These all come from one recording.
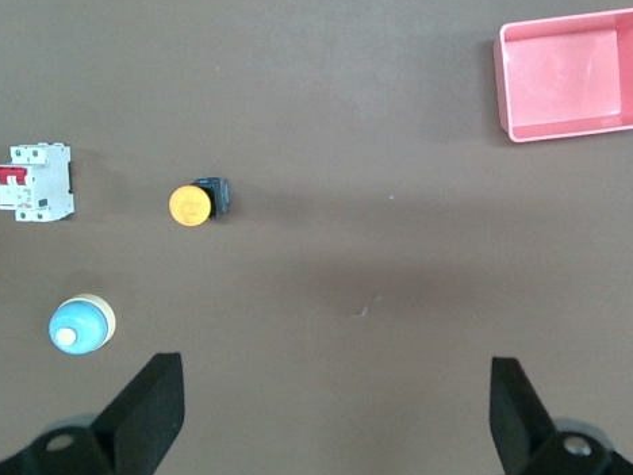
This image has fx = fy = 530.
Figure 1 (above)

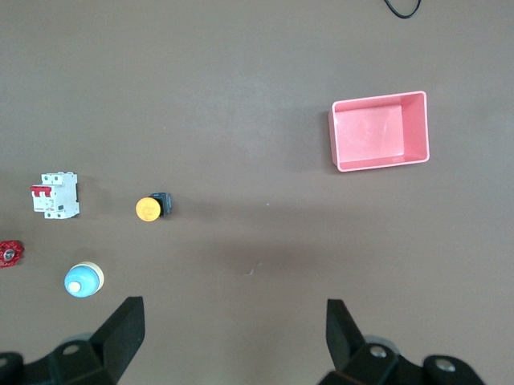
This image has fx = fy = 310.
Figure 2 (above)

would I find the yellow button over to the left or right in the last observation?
left
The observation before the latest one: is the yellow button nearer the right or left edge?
left
